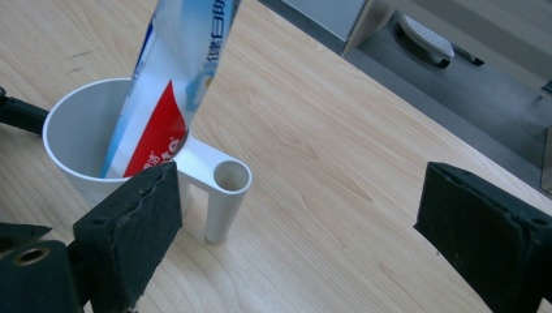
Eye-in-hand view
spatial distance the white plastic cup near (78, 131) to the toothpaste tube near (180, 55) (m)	0.09
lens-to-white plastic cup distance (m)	0.17
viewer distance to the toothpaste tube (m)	0.13
